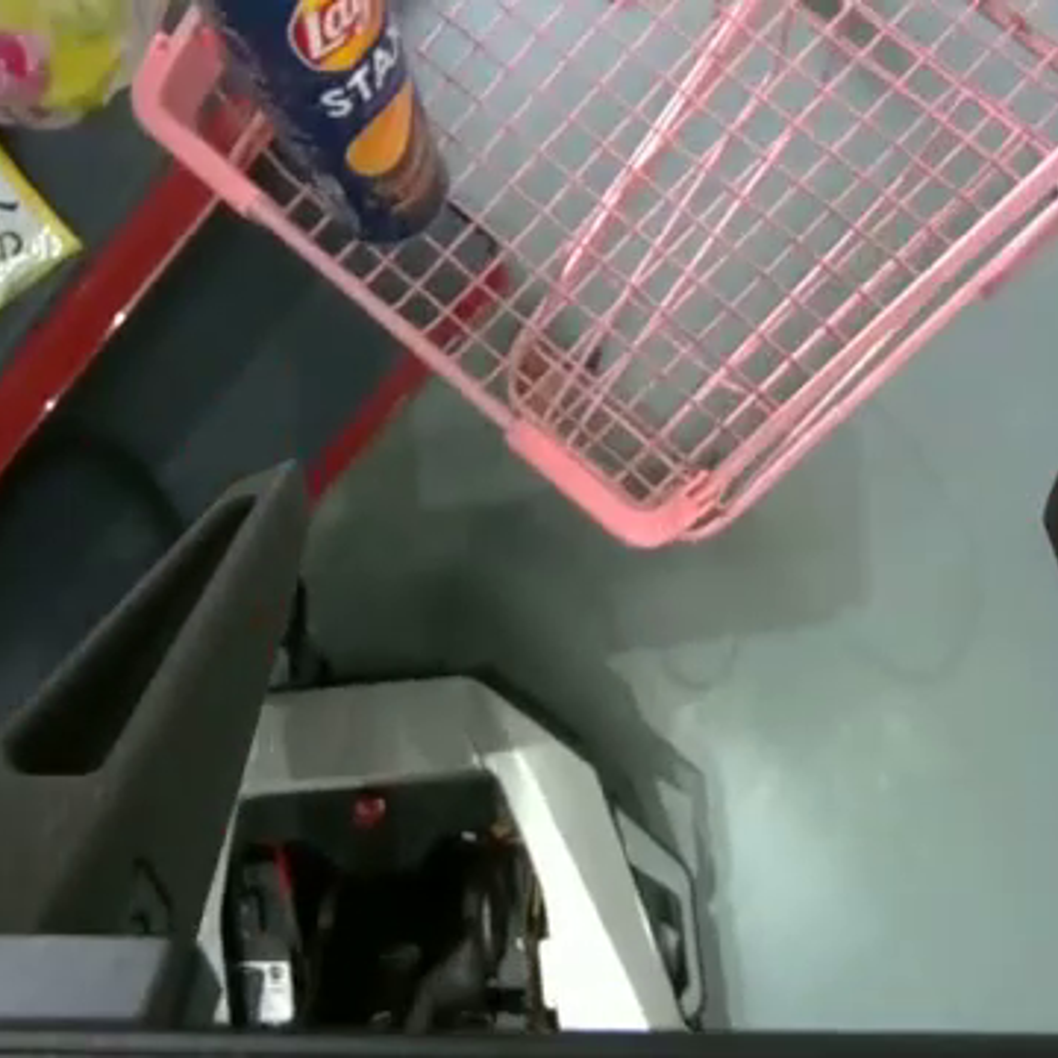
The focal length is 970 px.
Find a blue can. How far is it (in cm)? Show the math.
Position in the image: (339, 121)
Edge pixels: (280, 134), (408, 61)
Size in the image = sqrt((408 - 280)^2 + (134 - 61)^2) = 147 px
Actual size ≈ 6.2 cm
Distance = focal length * actual size / size in the image = 970 * 6.2 / 147 = 40.9 cm
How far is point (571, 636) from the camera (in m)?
1.084
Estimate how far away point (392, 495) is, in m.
1.094
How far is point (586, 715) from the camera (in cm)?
108.6
